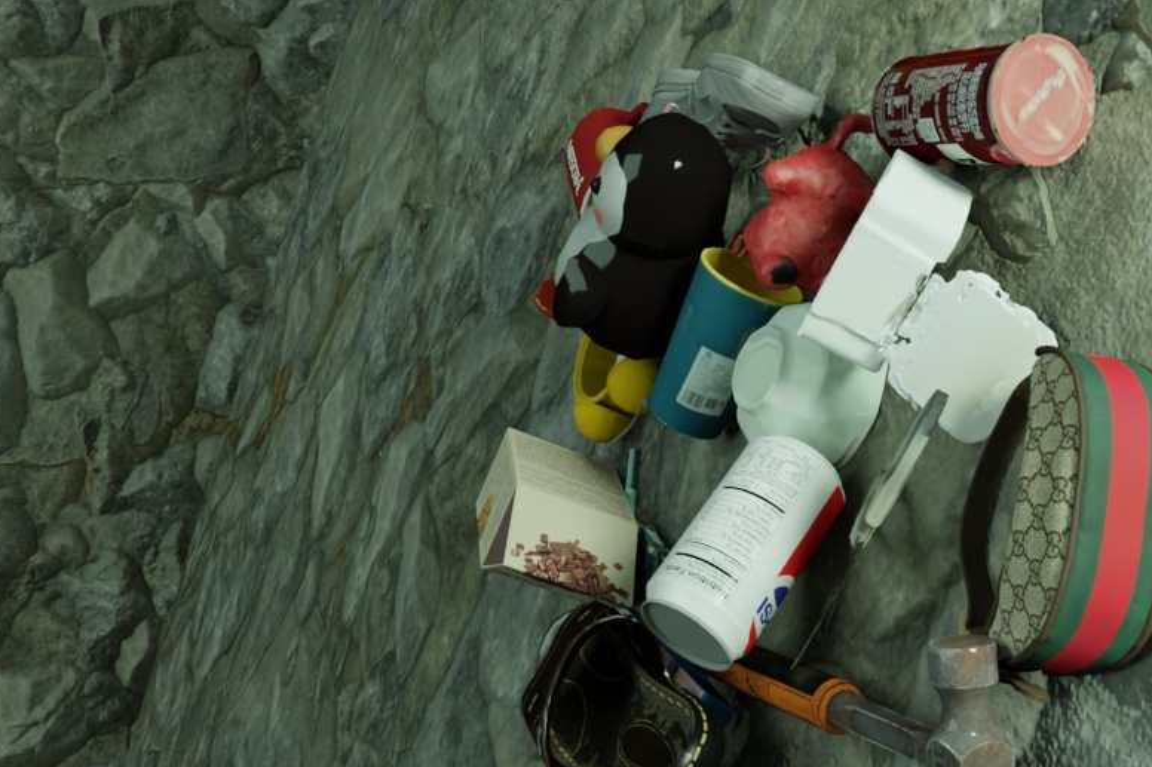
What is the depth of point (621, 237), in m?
0.93
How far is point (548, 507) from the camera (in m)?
0.98
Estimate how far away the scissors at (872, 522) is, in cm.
73.3
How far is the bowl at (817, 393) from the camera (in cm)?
87.3
